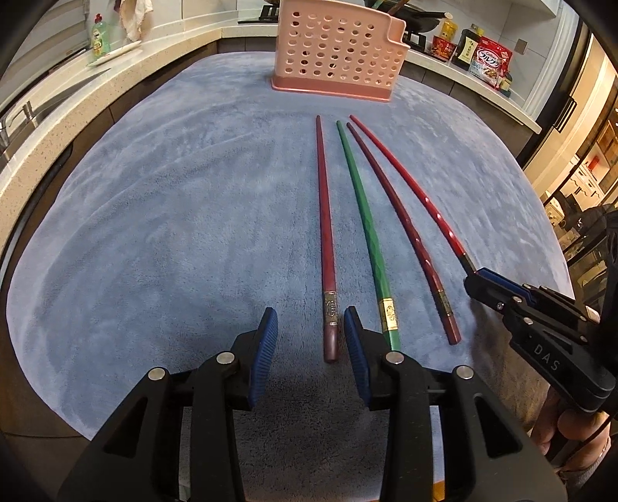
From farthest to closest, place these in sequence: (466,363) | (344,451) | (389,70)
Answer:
(389,70)
(466,363)
(344,451)

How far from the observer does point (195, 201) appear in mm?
157

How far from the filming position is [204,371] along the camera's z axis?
6.7 centimetres

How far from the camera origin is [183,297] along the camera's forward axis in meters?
0.123

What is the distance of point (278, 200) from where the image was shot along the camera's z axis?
6.62 inches

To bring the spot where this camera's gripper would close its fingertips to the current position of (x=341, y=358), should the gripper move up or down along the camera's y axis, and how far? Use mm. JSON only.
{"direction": "down", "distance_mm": 24}

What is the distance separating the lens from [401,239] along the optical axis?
167 millimetres

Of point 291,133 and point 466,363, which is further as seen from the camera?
point 291,133

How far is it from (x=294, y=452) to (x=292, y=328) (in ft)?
0.234

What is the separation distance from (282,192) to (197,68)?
1.301 ft

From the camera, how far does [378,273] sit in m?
0.147

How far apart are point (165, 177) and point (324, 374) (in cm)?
18.8

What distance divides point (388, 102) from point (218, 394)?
405 millimetres

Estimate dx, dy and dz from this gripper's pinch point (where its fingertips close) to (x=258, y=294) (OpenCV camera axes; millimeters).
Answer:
(-29, -10, 2)

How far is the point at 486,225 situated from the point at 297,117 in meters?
0.234

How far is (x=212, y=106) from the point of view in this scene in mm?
231

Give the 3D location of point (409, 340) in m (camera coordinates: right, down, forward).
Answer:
(0.061, 0.055, 0.130)

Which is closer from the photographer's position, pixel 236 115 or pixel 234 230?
pixel 234 230

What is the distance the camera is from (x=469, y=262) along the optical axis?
0.165 meters

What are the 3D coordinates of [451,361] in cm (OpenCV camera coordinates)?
(9.4, 7.3, 12.5)

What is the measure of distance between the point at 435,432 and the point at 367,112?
34.0 centimetres

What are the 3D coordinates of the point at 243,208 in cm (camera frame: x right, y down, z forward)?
(-4.6, -3.0, 16.0)

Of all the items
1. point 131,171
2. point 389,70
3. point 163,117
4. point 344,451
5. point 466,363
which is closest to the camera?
point 344,451

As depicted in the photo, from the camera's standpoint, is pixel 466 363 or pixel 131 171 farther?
pixel 131 171

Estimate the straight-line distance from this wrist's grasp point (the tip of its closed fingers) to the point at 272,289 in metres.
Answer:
0.025

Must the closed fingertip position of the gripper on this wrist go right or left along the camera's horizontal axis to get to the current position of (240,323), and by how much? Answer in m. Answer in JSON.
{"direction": "left", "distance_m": 0.038}

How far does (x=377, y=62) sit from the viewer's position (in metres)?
0.245
